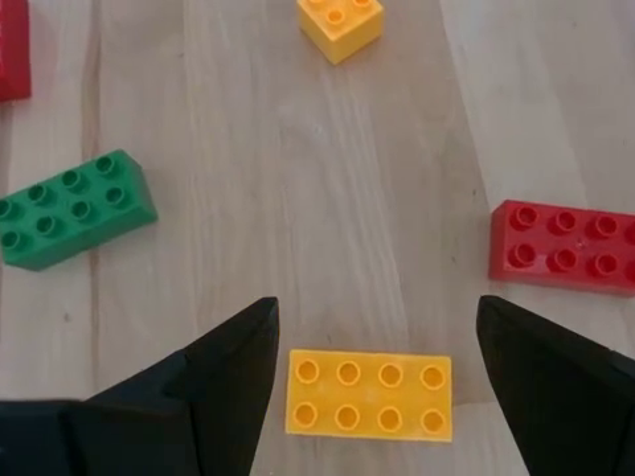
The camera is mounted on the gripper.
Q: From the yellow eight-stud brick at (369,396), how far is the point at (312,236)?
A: 75 millimeters
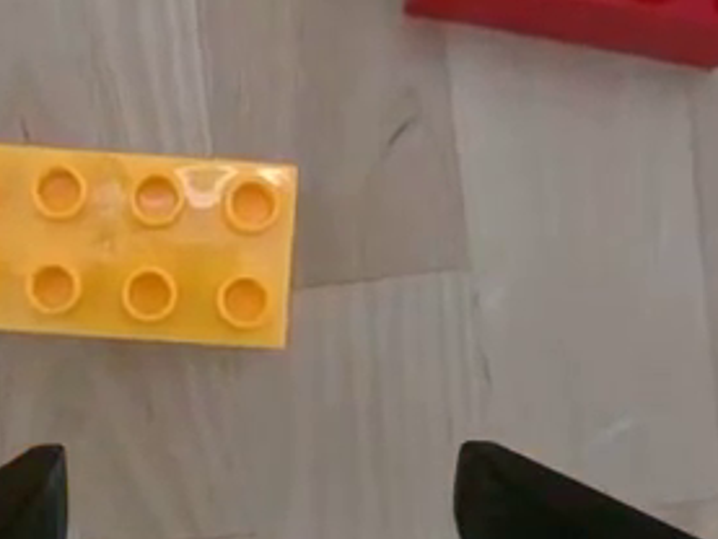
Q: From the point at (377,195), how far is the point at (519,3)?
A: 42 millimeters
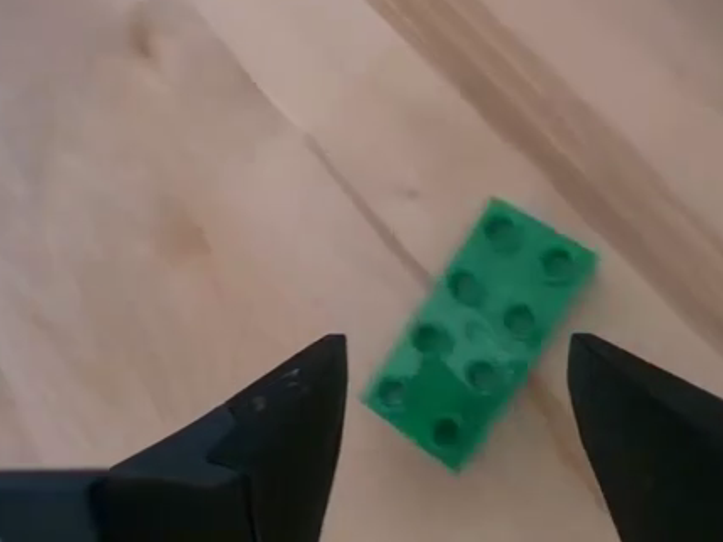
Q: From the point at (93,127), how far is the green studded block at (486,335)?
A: 173 millimeters
